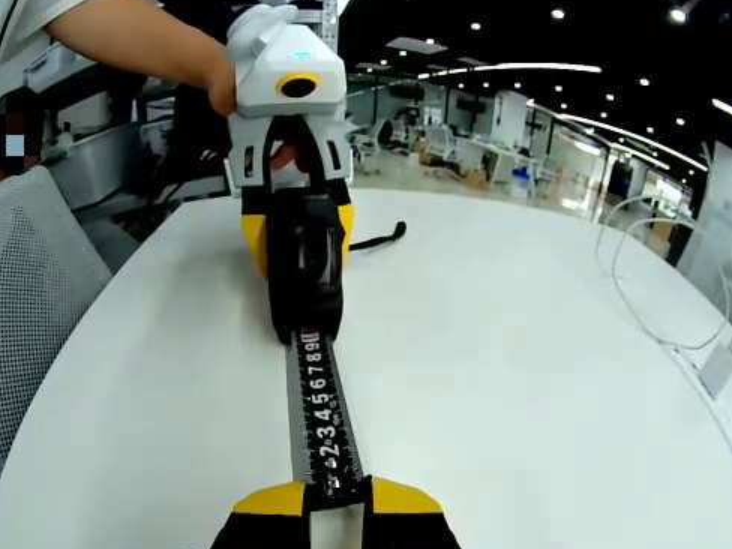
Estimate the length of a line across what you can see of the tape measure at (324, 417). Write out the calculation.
Physical size ≈ 2.3 cm
Opposite edges: (298, 421), (348, 414)
Size in the image = √((348 - 298)² + (421 - 414)²) = 50 px
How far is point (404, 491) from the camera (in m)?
0.093
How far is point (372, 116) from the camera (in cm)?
453.4
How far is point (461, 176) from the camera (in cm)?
399.6
